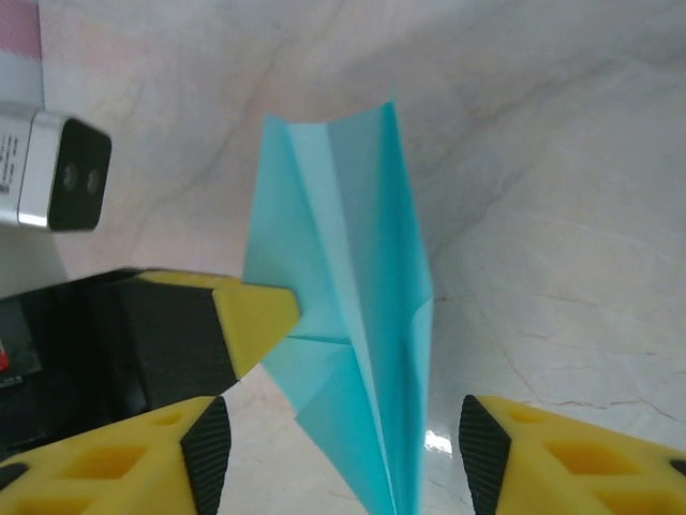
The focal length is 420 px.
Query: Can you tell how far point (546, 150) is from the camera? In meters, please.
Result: Approx. 0.165 metres.
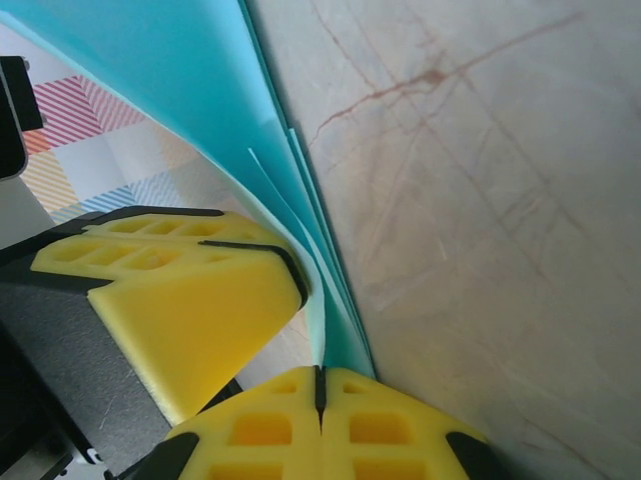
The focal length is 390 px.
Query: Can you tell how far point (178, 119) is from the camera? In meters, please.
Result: Approx. 0.076 metres.
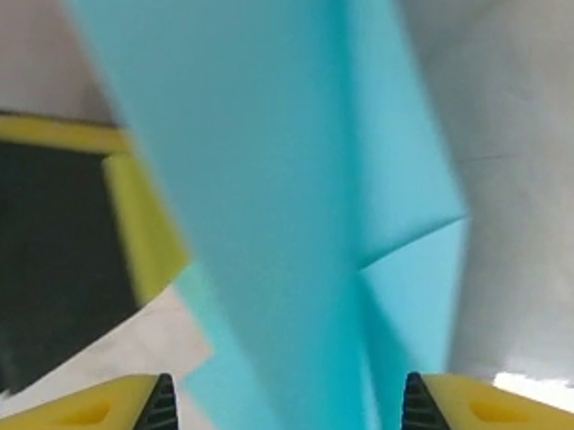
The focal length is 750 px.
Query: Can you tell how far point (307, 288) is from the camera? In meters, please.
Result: Approx. 0.156 metres.
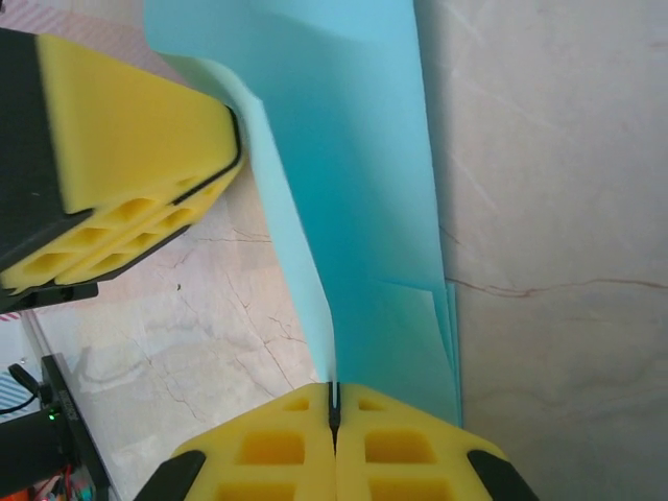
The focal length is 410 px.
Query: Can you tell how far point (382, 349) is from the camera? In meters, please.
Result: Approx. 0.095 metres.
